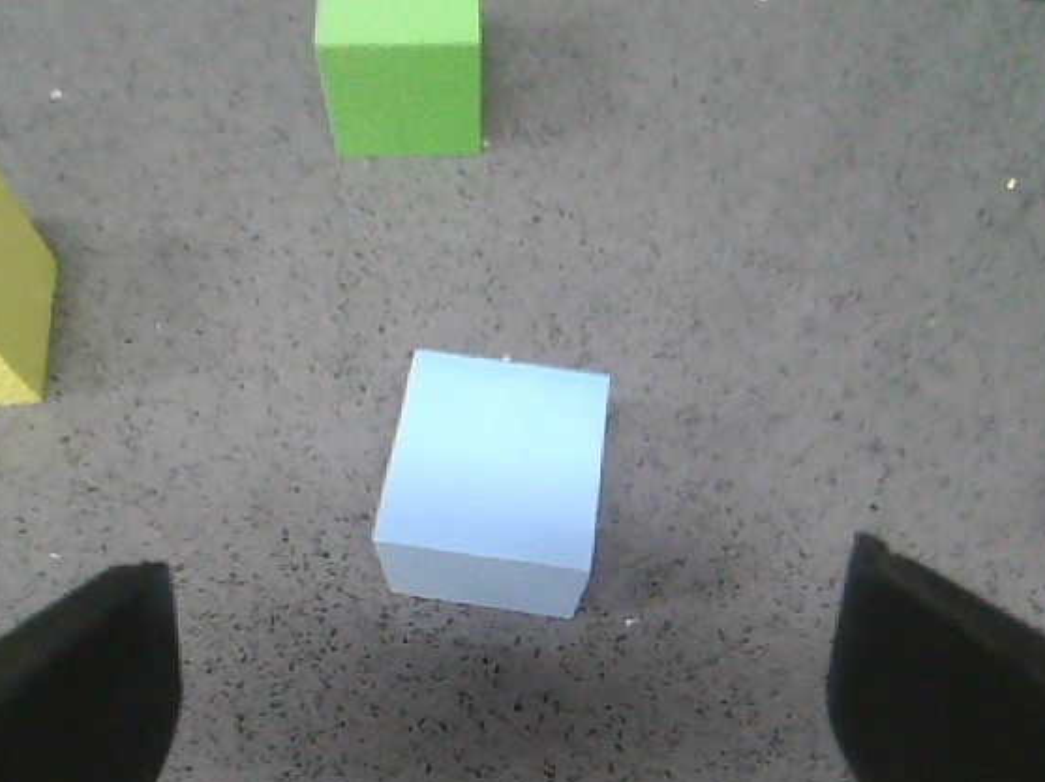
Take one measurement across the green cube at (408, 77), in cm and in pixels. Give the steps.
Real size ≈ 6.1 cm
Opposite edges: (321, 77), (483, 77)
Size in the image = 483 - 321 = 162 px
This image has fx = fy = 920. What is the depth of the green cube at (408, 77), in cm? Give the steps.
Depth = focal length × real size / size in the image = 920 × 6.1 / 162 = 34.6 cm
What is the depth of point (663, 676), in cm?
29.5
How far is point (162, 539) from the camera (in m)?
0.312
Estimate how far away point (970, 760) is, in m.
0.080
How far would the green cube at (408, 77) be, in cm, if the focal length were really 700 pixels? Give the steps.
Depth = focal length × real size / size in the image = 700 × 6.1 / 162 = 26.4 cm
